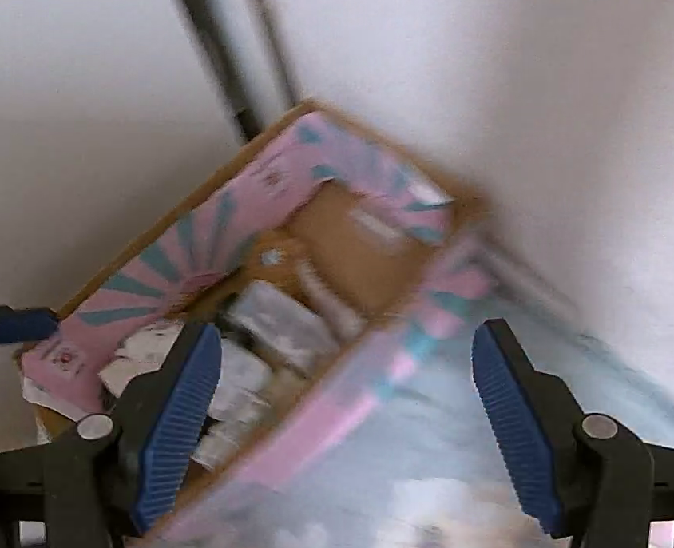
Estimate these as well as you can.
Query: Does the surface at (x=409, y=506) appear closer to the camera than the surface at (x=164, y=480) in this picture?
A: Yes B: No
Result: B
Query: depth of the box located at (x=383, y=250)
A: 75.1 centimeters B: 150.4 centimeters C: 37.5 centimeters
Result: C
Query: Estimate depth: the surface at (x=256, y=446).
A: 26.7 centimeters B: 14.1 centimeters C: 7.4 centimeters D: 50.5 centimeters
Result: A
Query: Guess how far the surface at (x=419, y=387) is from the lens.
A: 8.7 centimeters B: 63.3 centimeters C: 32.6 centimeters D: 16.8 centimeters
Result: C
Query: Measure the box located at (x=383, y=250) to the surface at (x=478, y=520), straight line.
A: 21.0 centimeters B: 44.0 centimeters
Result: A
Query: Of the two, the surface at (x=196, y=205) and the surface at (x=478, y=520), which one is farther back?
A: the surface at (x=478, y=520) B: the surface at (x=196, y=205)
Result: B
